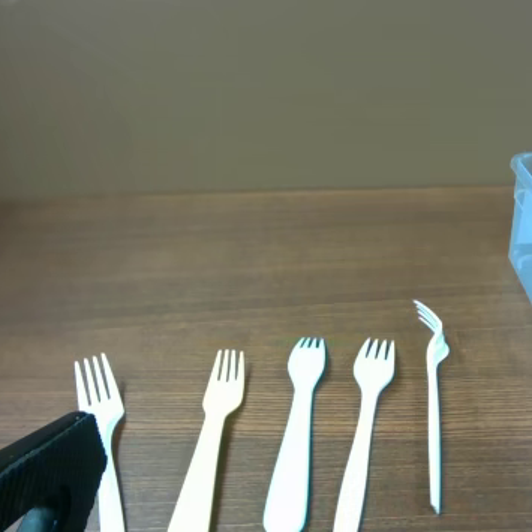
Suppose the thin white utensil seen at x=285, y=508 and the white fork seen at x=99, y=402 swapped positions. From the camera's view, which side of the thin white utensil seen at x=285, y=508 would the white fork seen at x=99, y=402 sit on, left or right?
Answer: right
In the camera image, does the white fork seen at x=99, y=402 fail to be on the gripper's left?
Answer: no
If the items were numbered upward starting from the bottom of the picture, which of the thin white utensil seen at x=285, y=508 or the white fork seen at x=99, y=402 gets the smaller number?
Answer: the thin white utensil
